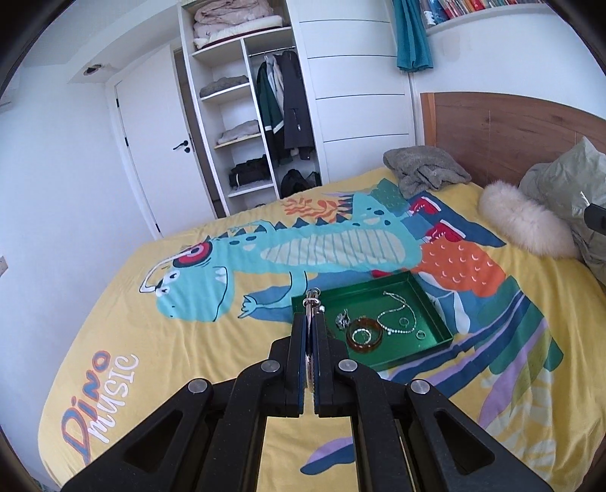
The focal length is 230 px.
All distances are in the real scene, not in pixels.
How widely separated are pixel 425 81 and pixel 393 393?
1.689 meters

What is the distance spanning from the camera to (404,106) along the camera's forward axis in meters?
1.262

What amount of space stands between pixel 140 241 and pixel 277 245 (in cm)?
203.2

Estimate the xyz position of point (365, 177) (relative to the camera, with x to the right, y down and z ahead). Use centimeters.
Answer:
(31.4, -44.0, 120.3)

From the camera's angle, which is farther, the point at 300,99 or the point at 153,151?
the point at 153,151

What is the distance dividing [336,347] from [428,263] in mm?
579

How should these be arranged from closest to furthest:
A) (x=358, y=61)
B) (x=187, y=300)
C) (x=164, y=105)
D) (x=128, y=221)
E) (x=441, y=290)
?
(x=441, y=290), (x=187, y=300), (x=358, y=61), (x=164, y=105), (x=128, y=221)

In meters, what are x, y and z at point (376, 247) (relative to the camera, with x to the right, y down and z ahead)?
(0.206, -0.031, 0.684)

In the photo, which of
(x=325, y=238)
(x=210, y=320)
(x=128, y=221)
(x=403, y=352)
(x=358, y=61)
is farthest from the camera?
(x=128, y=221)

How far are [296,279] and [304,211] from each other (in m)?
0.459

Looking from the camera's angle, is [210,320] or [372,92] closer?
[210,320]

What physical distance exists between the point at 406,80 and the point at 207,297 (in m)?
1.729

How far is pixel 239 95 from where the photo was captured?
1452 mm

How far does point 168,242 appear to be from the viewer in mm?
1091

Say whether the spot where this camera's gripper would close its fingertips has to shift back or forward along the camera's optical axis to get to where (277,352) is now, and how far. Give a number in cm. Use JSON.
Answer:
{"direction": "back", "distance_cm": 4.0}

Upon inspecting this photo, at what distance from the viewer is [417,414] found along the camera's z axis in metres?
0.052

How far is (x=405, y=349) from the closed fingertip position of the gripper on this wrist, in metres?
0.365

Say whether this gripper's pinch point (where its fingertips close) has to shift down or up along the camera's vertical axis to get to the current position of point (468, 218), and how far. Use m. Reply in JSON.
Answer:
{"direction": "up", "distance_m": 0.157}

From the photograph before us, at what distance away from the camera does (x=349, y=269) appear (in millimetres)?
624

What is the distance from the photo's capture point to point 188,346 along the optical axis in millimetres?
493

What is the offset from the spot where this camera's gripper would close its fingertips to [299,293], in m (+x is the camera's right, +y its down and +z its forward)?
(-0.023, 0.056, 0.462)

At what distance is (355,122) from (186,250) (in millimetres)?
1267

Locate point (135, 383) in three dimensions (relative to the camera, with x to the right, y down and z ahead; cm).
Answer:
(-43.6, 31.7, 40.3)

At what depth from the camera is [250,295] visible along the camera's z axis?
2.037 ft

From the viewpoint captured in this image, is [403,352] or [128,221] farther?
[128,221]

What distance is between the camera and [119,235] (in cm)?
165.9

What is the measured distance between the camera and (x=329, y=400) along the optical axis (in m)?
0.066
